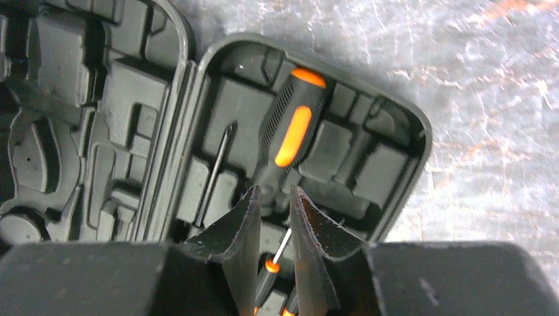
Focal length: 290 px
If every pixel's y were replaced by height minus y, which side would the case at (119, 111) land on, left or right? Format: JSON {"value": "left"}
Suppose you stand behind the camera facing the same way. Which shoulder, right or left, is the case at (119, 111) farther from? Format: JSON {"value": "right"}
